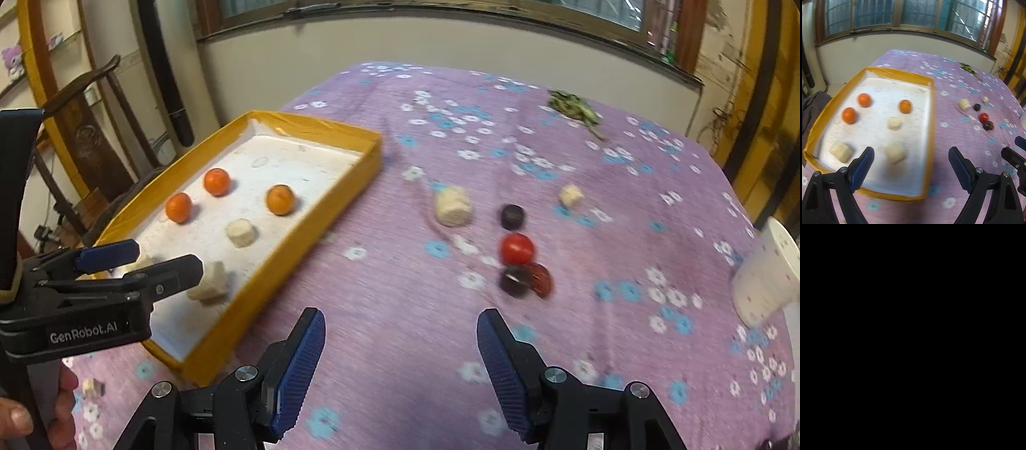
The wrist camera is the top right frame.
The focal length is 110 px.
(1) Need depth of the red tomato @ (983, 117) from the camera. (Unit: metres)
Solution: Looks like 0.257 m.
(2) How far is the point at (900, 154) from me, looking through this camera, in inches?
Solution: The depth is 6.2 in.
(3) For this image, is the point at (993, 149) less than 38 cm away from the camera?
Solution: Yep.
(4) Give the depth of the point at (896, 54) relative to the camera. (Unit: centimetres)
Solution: Roughly 52.5 cm from the viewpoint.
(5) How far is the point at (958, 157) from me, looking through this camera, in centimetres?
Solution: The depth is 8.6 cm.
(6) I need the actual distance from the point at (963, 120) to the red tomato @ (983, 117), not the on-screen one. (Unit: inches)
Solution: Close to 2.7 in.
